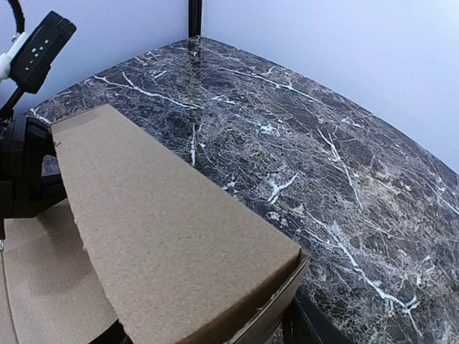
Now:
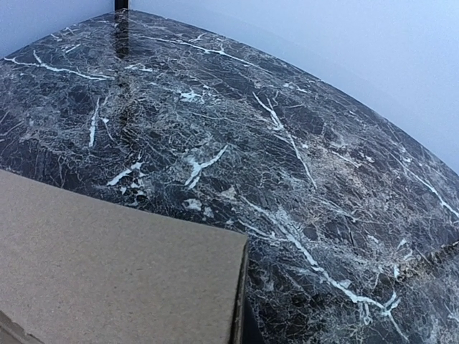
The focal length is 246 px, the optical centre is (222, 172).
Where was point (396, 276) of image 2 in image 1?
[418, 284]
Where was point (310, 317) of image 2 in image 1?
[349, 304]
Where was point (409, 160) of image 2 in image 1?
[444, 190]
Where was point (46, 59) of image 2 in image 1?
[137, 83]
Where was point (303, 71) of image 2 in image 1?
[358, 105]
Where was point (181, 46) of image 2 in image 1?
[255, 80]
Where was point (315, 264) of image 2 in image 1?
[356, 266]
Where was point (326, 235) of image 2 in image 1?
[366, 246]
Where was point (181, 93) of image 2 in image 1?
[261, 126]
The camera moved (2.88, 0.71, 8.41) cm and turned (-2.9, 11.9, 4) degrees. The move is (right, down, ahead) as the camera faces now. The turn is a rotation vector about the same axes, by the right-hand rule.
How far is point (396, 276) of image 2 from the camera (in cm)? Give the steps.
Same point in image 1: (418, 284)
Lens distortion: too large to triangulate
Depth by eye ≈ 19.8 cm
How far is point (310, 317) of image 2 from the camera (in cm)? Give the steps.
Same point in image 1: (349, 304)
Lens distortion: too large to triangulate
Depth by eye ≈ 16.5 cm
